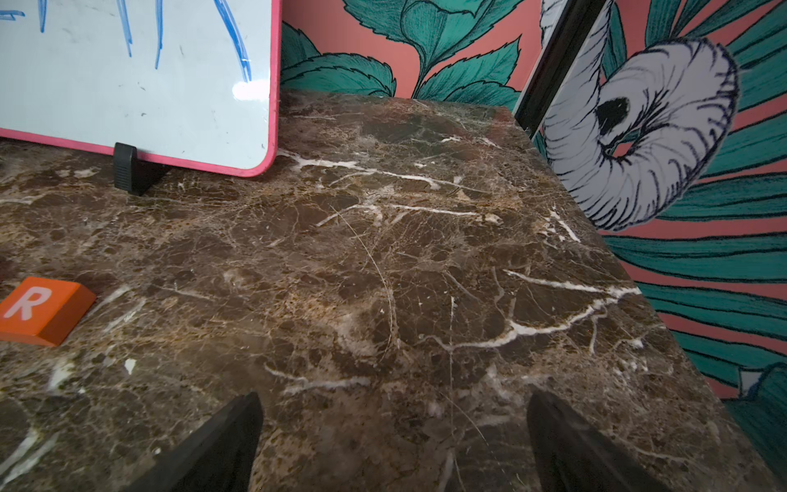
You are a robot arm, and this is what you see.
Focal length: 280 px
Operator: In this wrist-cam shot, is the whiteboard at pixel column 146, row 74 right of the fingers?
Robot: nope
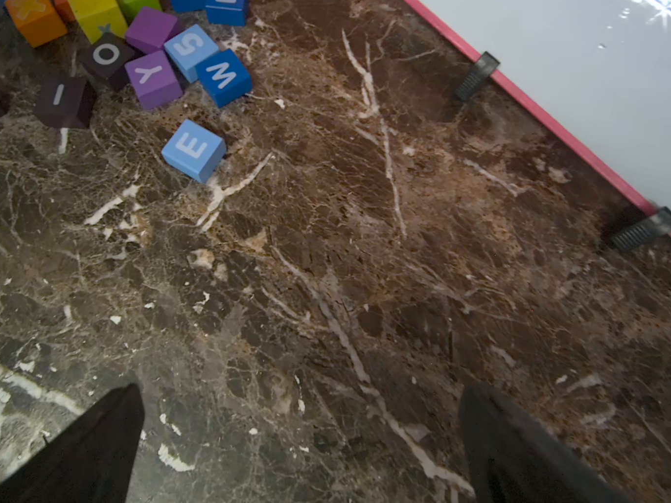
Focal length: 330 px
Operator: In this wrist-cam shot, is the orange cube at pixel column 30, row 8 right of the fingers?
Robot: nope
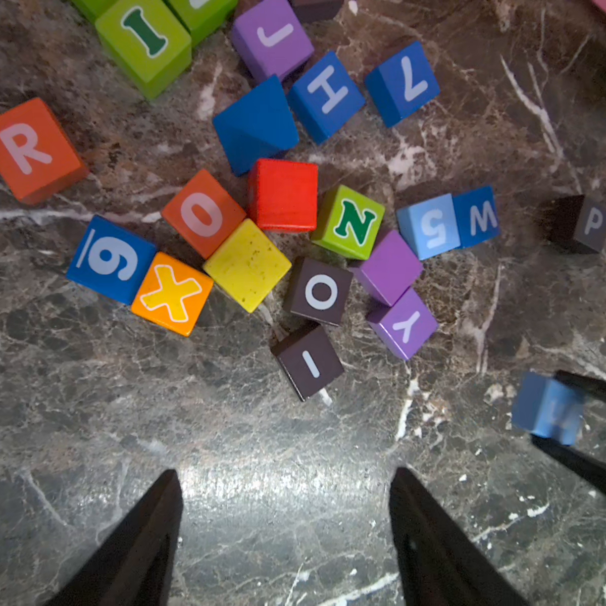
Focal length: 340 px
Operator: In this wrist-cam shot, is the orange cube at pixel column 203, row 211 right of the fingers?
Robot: nope
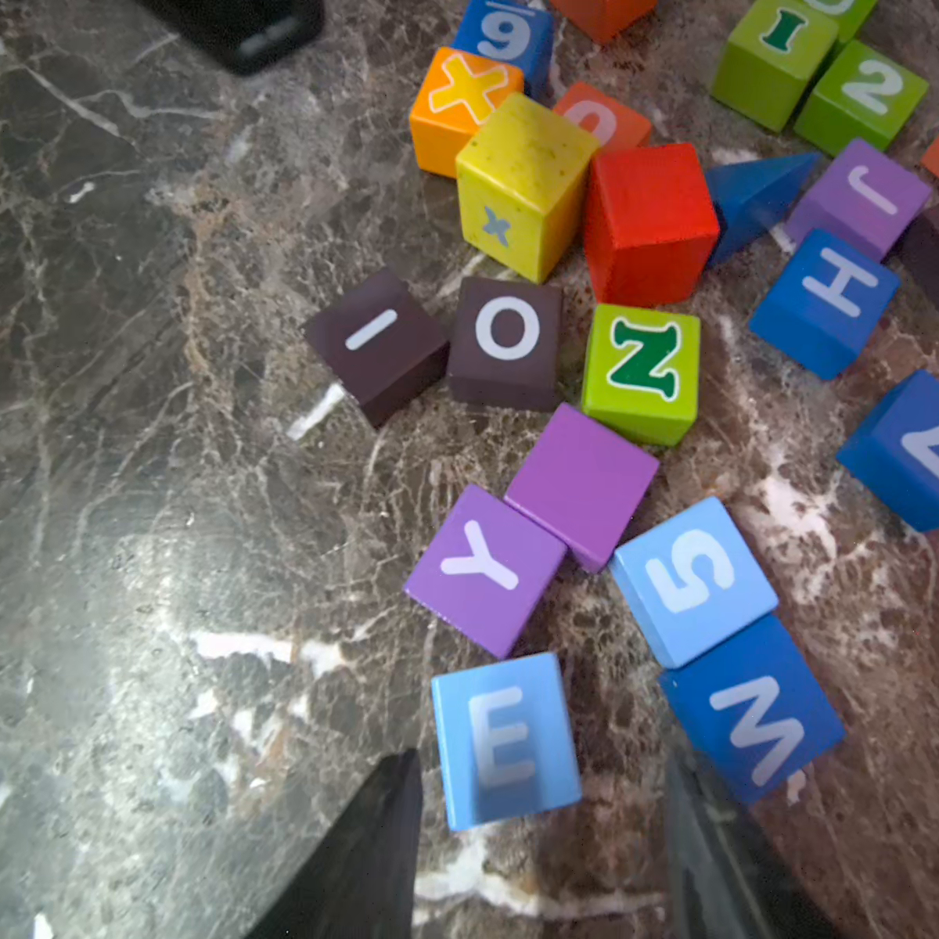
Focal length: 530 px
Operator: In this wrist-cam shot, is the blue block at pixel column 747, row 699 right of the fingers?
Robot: yep
